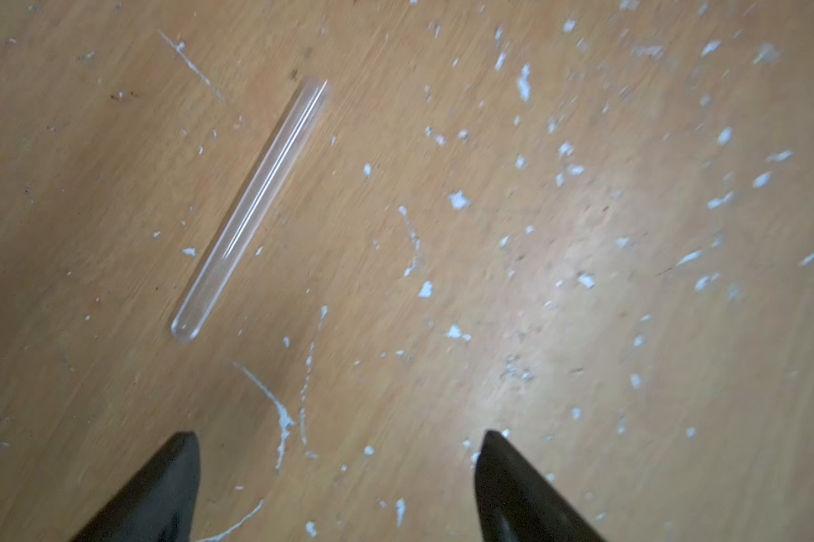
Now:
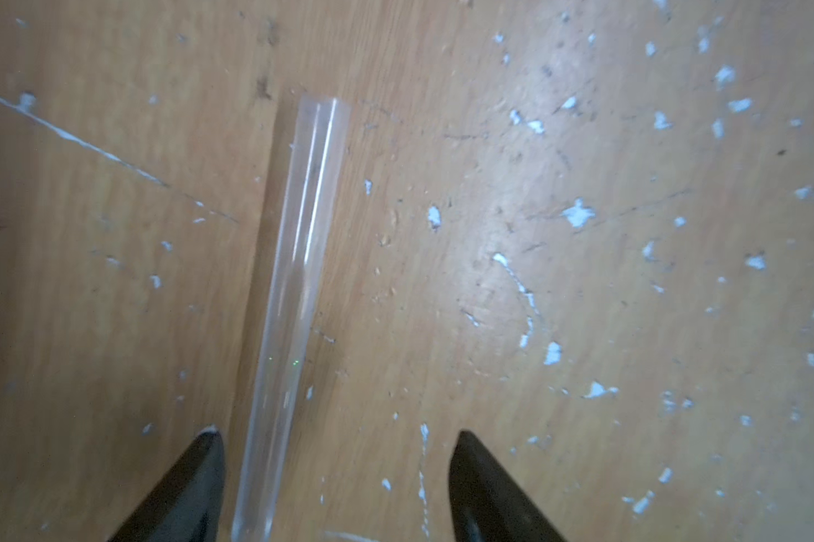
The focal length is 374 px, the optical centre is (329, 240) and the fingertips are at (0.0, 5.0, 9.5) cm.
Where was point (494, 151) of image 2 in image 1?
[412, 146]
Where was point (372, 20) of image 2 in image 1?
[360, 60]
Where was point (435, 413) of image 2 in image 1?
[335, 300]
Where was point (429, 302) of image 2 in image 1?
[350, 221]
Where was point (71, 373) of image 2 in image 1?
[133, 183]
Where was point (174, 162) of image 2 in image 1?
[236, 94]
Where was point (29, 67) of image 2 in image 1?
[189, 32]
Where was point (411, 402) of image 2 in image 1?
[321, 285]
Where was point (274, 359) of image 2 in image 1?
[245, 220]
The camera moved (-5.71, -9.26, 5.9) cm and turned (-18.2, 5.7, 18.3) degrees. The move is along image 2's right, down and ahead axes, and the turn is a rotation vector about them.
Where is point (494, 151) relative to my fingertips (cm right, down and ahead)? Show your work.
Match in image 1: (412, 146)
Lens distortion: small
Without the rotation = (412, 146) rotated by (18.2, -5.7, -18.3) degrees = (325, -12)
Shift in x = 325 - 494 = -169 px
Pixels from centre = 325 - 329 = -4 px
Depth = (focal length · move right - pixels from centre · move ahead) / shift = (374 · (-5.71) - (-4) · 5.9) / (-169) = (-2135.54 - (-23.6)) / (-169) = -2111.94 / (-169) = 12.5 cm
Right of the camera ≈ 5.5 cm
Down from the camera ≈ -2.8 cm
From the fingertips = (right, down, depth) - fingertips = (5.5, -2.8, 12.5) - (0.0, 5.0, 9.5) = (5.5, -7.8, 3.0) cm
Between the fingers? no
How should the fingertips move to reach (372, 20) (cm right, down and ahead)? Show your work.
Match in image 1: (360, 60)
Lens distortion: small
Without the rotation = (360, 60) rotated by (18.2, -5.7, -18.3) degrees = (231, -114)
Shift in x = 231 - 372 = -141 px
Pixels from centre = 231 - 329 = -98 px
Depth = (focal length · move right - pixels from centre · move ahead) / shift = (374 · (-5.71) - (-98) · 5.9) / (-141) = (-2135.54 - (-578.2)) / (-141) = -1557.34 / (-141) = 11.0 cm
Right of the camera ≈ 1.3 cm
Down from the camera ≈ -6.1 cm
From the fingertips = (right, down, depth) - fingertips = (1.3, -6.1, 11.0) - (0.0, 5.0, 9.5) = (1.3, -11.1, 1.5) cm
Between the fingers? no
